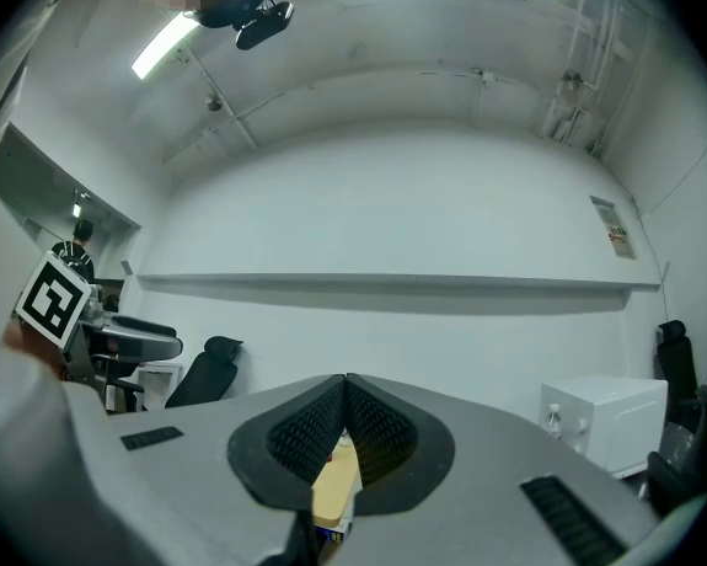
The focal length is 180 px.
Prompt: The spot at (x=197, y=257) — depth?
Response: 1258 mm.

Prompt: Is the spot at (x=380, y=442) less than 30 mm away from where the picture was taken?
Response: Nope.

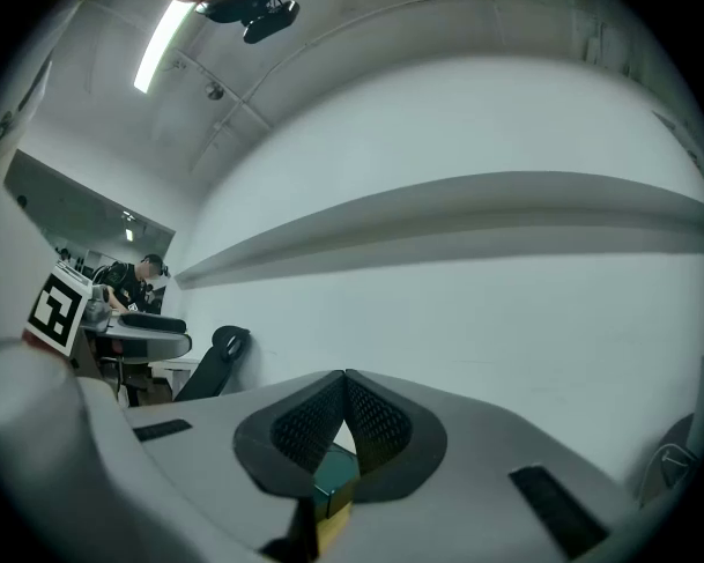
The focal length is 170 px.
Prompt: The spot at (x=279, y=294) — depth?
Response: 774 mm.

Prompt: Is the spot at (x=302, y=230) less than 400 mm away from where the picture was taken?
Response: Nope.

